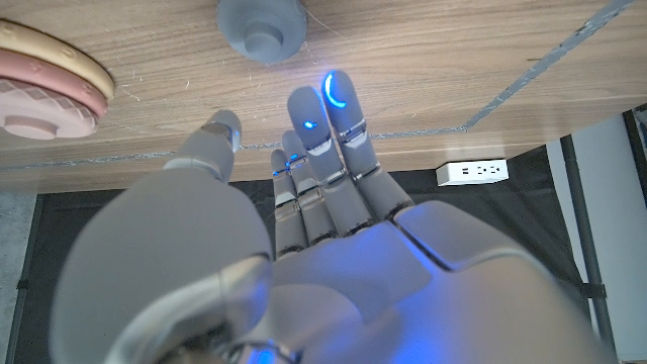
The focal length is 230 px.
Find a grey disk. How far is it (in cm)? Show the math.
Location: (261, 24)
Opposite edges: (220, 31), (305, 31)
Size in the image = 305 - 220 = 85 px
Actual size: about 5.8 cm
Distance = focal length * actual size / size in the image = 230 * 5.8 / 85 = 15.7 cm
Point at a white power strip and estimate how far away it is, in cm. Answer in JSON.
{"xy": [475, 169], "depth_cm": 54.8}
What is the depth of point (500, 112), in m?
0.320
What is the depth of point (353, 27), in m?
0.176
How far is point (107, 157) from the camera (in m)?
0.431
